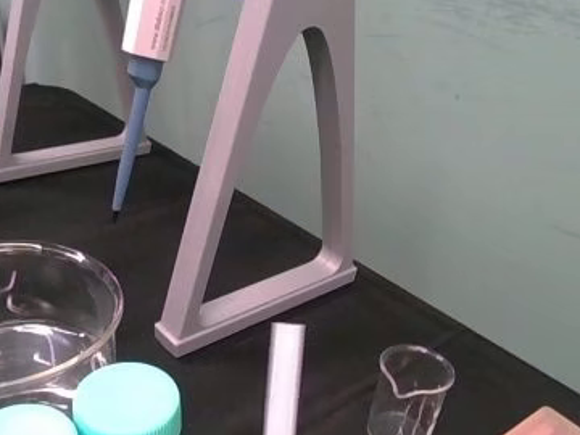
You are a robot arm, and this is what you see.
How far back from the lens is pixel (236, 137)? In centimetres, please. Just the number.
35
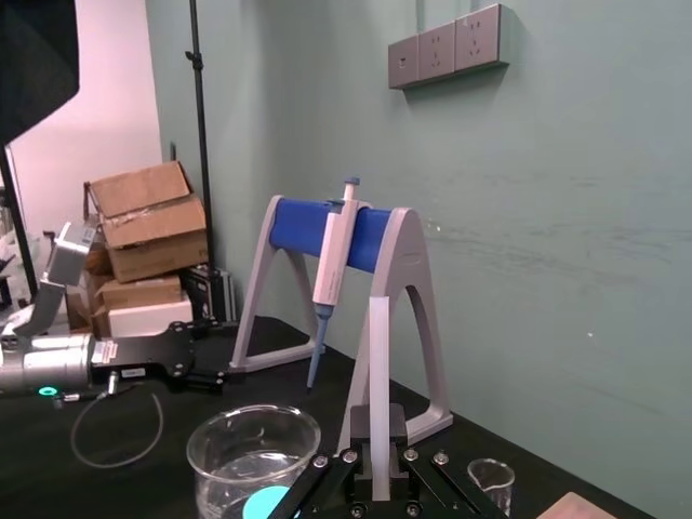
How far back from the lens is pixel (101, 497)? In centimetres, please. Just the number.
41
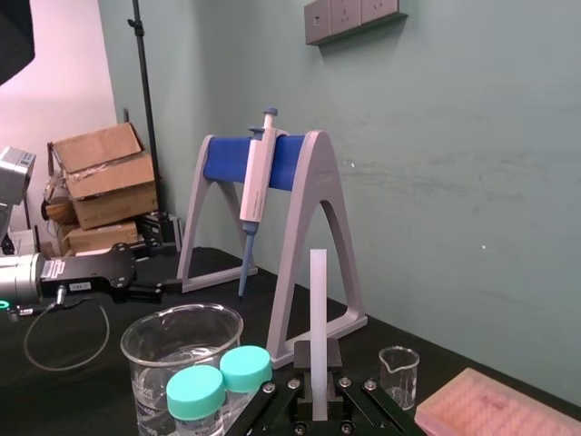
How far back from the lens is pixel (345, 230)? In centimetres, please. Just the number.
46
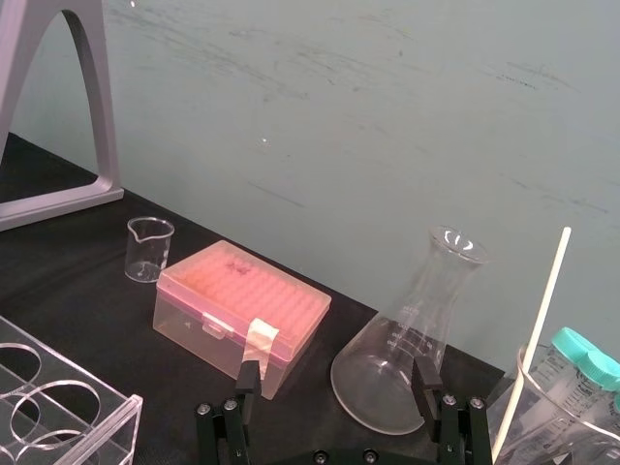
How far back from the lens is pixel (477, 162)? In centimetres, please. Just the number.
58
